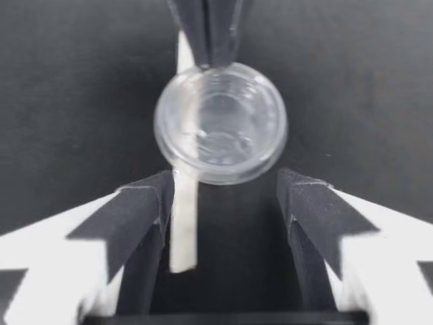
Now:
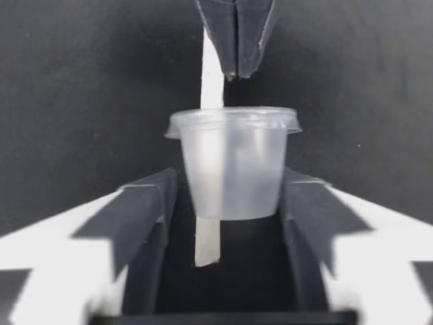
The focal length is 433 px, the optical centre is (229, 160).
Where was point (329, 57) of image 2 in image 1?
[299, 71]
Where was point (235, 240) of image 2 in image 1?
[210, 244]
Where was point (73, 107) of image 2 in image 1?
[53, 120]
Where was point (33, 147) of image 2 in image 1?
[13, 159]
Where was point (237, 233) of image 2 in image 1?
[212, 239]
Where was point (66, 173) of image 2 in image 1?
[46, 183]
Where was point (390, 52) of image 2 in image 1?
[356, 66]
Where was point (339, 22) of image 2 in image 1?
[308, 39]
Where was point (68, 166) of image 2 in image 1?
[48, 177]
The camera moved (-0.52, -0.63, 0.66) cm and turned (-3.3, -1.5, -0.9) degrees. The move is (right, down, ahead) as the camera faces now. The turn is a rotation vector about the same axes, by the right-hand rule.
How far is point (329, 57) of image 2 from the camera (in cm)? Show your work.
In image 1: (299, 71)
Lens distortion: small
Corrected for the turn = (299, 71) rotated by (3.3, 1.5, 0.9) degrees = (313, 45)
Disparity in x = 313 - 329 = -16 px
Pixels from centre = 313 - 229 = 84 px
Depth = (focal length * move right - pixels from centre * move ahead) / disparity = (433 * (-0.52) - 84 * 0.66) / (-16) = (-225.16 - 55.44) / (-16) = -280.6 / (-16) = 17.5 cm
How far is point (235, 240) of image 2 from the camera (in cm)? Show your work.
In image 1: (210, 244)
Lens distortion: small
Corrected for the turn = (210, 244) rotated by (3.3, 1.5, 0.9) degrees = (220, 218)
Disparity in y = 218 - 240 = -22 px
Pixels from centre = 218 - 160 = 58 px
Depth = (focal length * move down - pixels from centre * move ahead) / disparity = (433 * (-0.63) - 58 * 0.66) / (-22) = (-272.79 - 38.28) / (-22) = -311.07 / (-22) = 14.1 cm
